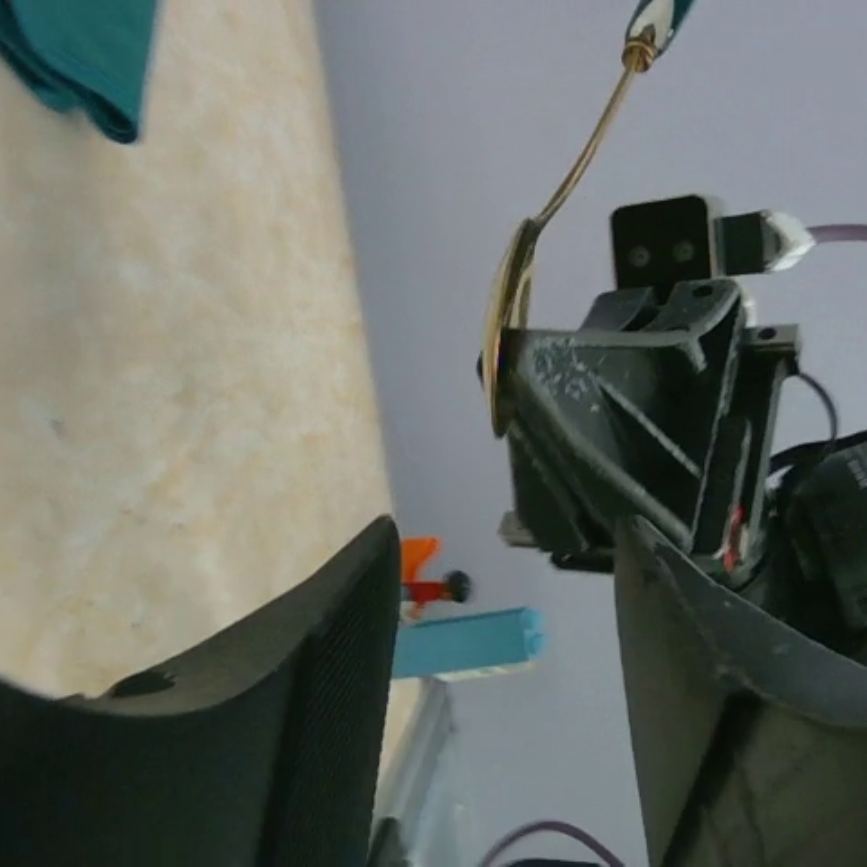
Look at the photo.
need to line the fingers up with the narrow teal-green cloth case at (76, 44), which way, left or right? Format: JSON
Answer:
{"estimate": "left"}
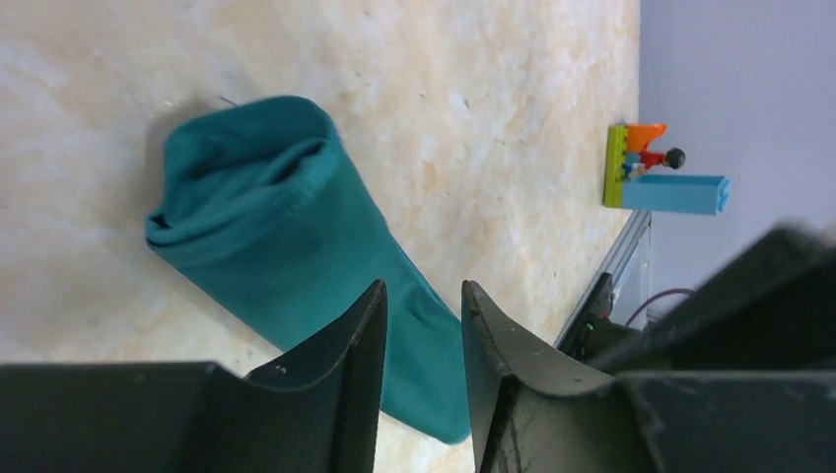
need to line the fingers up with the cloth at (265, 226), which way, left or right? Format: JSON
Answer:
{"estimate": "left"}
